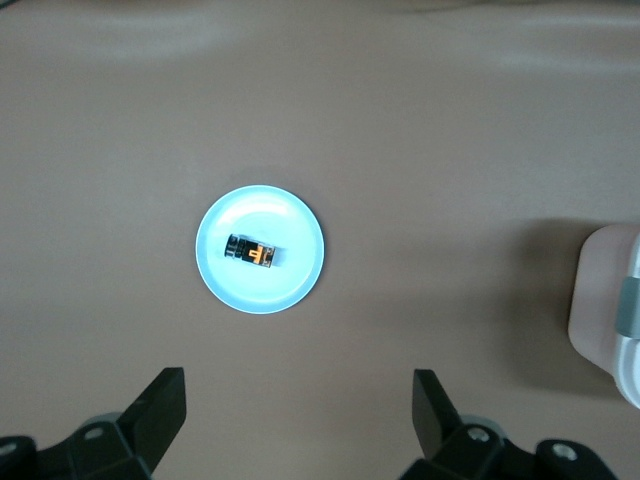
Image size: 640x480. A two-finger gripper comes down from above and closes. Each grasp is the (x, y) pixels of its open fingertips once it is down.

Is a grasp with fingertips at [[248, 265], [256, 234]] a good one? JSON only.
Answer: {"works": true}

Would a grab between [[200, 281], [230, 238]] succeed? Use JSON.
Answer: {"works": false, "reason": "finger_hits_object"}

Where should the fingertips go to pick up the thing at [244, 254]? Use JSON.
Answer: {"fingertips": [[248, 266], [258, 234]]}

